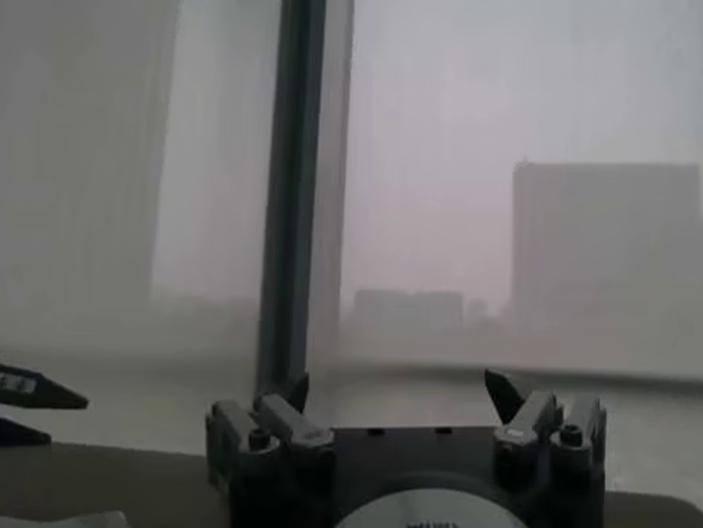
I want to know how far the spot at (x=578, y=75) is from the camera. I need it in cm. 97.3 cm or so.
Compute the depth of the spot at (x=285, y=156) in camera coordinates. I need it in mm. The camera is 1045 mm from the spot at (x=285, y=156).
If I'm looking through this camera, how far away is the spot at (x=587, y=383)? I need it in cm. I'd estimate 86.7 cm.
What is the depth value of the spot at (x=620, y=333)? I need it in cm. 87.5 cm.
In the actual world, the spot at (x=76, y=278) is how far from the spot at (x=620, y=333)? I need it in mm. 1127 mm
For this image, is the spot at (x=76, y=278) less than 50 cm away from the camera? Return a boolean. False
